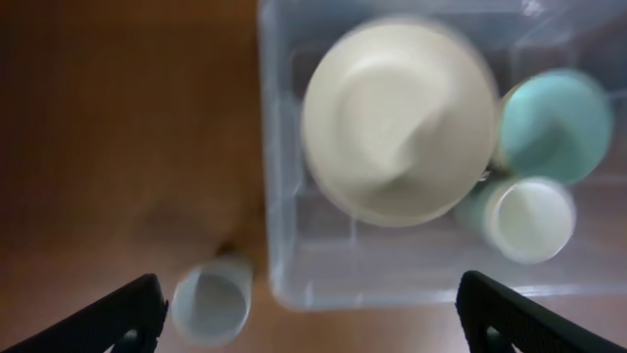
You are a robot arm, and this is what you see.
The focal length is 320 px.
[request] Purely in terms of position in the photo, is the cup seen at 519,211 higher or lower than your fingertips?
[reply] In the photo, the cup seen at 519,211 appears higher than the fingertips.
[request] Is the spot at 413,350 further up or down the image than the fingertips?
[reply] In the image, the spot at 413,350 appears further down.
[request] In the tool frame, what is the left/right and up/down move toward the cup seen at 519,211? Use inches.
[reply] To line the gripper up with the cup seen at 519,211 in its own frame, it should move 7.5 inches right and 3.3 inches down.
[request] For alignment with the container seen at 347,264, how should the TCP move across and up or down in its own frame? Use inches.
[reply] The gripper should go 1.6 inches right and 8.0 inches down.
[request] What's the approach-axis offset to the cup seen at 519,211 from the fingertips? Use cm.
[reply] It's 17.8 centimetres.
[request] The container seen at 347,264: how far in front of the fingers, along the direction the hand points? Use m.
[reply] 0.243 metres along the approach axis.
